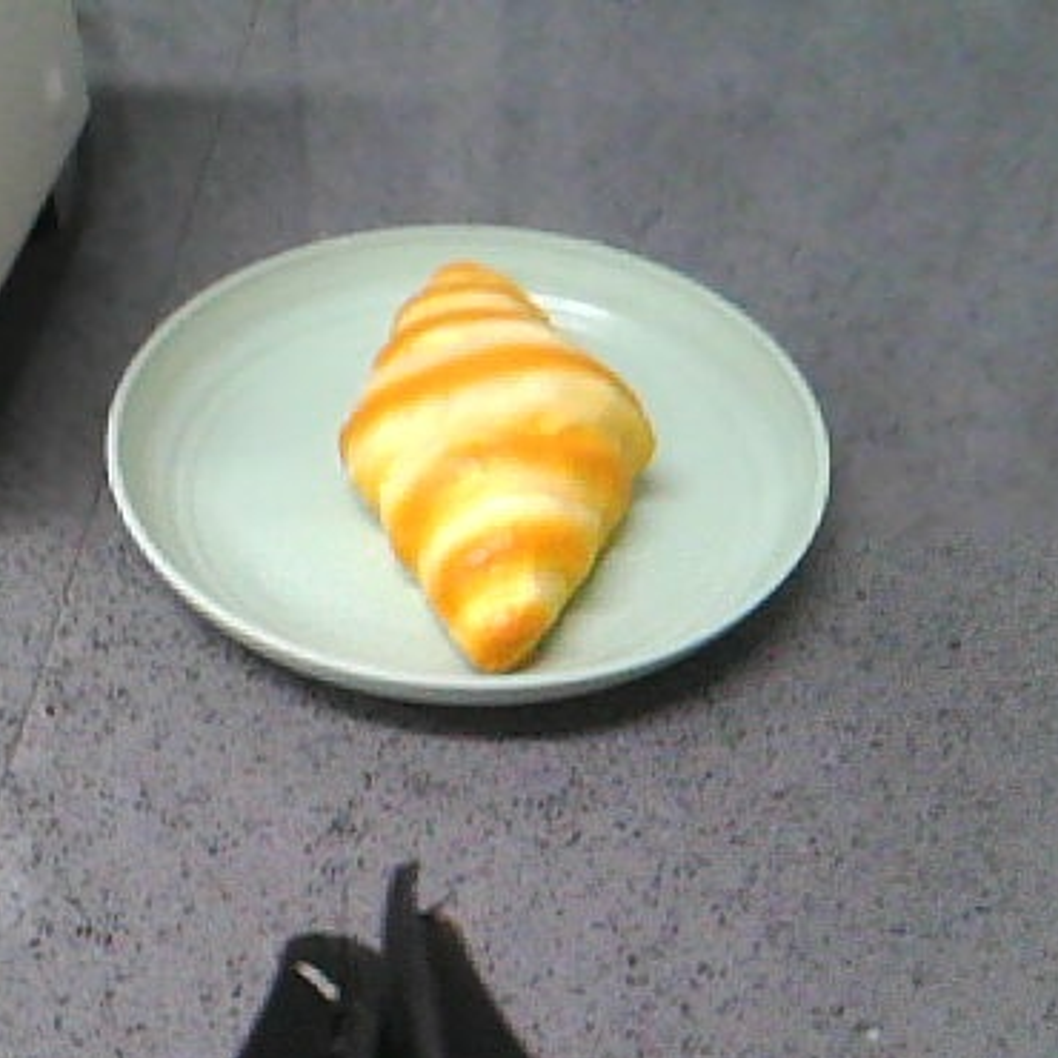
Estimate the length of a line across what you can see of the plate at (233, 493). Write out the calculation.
Actual size ≈ 19.1 cm
Edge pixels: (110, 466), (827, 466)
Apparent size = 827 - 110 = 717 px
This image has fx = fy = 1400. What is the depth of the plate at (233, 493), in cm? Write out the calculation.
Distance from the camera = focal length × actual size / apparent size = 1400 × 19.1 / 717 = 37.3 cm
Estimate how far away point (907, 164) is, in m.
0.53
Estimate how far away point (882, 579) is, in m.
0.39
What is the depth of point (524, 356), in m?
0.37
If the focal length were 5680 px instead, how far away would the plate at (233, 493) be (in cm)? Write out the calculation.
Distance from the camera = focal length × actual size / apparent size = 5680 × 19.1 / 717 = 151.3 cm
